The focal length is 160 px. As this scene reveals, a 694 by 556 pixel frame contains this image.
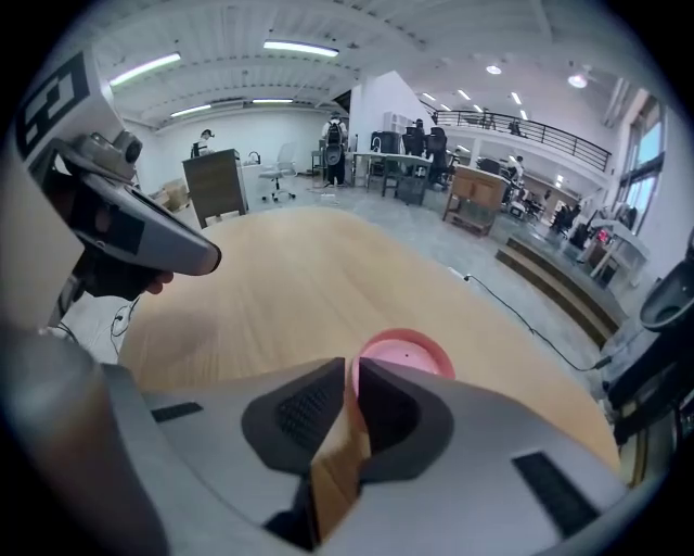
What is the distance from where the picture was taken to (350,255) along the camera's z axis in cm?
26.7

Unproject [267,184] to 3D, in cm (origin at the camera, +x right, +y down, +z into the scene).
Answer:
(-143.7, -164.2, 243.2)

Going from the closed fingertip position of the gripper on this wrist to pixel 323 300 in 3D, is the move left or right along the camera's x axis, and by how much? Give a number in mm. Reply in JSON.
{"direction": "left", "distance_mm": 24}

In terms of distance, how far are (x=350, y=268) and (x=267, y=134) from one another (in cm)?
613.8

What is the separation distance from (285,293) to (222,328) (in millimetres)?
82

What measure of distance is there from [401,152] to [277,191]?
292.4 cm

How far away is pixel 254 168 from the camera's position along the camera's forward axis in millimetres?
2183

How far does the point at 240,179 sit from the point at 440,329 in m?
1.847

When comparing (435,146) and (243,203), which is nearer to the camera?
(243,203)

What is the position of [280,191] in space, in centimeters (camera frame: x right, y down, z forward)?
(-112.8, -140.6, 234.4)

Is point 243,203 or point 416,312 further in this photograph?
point 243,203

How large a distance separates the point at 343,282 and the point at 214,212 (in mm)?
1682

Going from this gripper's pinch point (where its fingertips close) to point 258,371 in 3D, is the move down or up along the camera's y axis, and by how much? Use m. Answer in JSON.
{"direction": "down", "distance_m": 0.026}

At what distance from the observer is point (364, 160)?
325.7 centimetres

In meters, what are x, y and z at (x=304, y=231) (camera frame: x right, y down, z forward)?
(-0.098, -0.101, 0.335)

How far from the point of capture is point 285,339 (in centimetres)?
14.7

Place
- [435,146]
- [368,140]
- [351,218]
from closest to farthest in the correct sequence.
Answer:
[351,218] → [435,146] → [368,140]

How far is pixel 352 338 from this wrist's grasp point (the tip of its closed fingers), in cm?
4.7

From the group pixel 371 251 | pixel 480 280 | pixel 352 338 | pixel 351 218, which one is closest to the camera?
pixel 352 338

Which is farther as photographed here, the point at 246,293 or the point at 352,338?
the point at 246,293

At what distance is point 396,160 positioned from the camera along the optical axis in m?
2.318

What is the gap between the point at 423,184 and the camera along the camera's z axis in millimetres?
2381

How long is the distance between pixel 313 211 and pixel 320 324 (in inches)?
15.03

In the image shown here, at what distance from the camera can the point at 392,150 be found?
3029 millimetres

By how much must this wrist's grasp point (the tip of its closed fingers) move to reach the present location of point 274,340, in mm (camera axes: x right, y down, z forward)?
(-66, 6, 38)

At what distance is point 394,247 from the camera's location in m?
0.298

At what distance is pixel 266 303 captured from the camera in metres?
0.179
